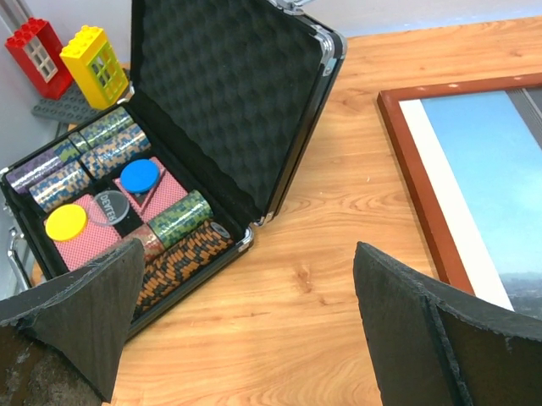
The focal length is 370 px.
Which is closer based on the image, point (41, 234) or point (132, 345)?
point (132, 345)

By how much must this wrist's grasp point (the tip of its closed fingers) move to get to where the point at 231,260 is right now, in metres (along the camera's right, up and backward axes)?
(-0.034, -0.044, -0.251)

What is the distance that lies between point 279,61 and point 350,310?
259 millimetres

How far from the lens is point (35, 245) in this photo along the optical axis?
39.6cm

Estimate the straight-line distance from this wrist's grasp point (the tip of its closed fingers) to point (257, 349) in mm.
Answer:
258

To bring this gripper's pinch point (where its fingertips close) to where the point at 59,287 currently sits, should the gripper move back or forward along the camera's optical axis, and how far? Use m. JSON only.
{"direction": "back", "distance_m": 0.058}

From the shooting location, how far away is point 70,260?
1.327 ft

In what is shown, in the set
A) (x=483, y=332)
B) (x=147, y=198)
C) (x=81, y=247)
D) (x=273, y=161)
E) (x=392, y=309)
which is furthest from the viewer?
(x=147, y=198)

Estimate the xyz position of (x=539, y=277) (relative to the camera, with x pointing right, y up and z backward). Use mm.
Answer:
(279, -78, -392)

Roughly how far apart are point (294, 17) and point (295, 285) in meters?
0.265

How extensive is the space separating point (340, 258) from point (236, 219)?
12.6cm

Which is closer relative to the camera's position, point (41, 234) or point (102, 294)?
point (102, 294)

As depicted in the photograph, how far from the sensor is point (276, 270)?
416 millimetres

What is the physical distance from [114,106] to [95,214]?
174mm

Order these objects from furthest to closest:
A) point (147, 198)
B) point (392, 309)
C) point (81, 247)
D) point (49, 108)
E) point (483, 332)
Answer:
point (49, 108) → point (147, 198) → point (81, 247) → point (392, 309) → point (483, 332)

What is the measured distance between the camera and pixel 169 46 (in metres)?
0.436

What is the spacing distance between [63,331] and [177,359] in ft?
1.044

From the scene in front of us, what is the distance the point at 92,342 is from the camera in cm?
9.7

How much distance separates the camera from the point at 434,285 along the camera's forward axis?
0.332 feet

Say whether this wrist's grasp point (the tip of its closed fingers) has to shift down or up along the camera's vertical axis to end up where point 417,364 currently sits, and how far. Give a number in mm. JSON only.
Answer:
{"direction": "down", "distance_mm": 22}

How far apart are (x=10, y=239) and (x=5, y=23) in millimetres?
314

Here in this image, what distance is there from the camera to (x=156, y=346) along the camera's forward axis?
375mm

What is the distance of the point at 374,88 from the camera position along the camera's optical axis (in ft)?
1.851

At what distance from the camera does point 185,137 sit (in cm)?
46.6

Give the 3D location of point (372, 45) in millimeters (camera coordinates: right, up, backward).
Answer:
(168, 263, -620)

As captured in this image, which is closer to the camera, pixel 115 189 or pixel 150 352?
pixel 150 352

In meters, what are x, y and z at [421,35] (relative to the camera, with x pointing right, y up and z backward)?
(0.251, 0.280, -0.627)
